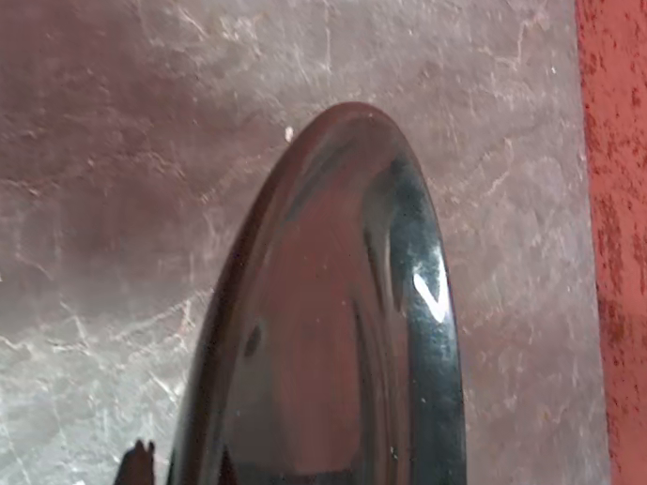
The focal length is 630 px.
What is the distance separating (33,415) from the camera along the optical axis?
21.6cm

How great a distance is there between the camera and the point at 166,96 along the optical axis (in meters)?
0.260

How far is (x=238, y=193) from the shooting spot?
0.297 metres

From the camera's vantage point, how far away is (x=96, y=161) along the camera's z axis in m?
0.231

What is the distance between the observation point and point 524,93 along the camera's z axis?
583mm

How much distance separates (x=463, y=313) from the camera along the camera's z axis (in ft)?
1.555

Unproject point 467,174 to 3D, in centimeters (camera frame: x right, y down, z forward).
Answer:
(9.7, -4.9, 49.1)

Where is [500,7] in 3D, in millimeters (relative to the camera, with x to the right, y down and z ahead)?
(143, -185, 553)

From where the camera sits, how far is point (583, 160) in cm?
68.7

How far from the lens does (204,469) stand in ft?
0.272

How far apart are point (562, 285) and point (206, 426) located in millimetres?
578

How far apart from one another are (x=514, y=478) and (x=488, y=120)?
240mm

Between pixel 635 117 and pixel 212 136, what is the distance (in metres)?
0.591

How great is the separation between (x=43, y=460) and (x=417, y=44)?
0.336m

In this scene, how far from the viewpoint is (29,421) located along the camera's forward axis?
21.5 centimetres

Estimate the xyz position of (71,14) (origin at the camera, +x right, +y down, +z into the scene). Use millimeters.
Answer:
(-96, -81, 220)
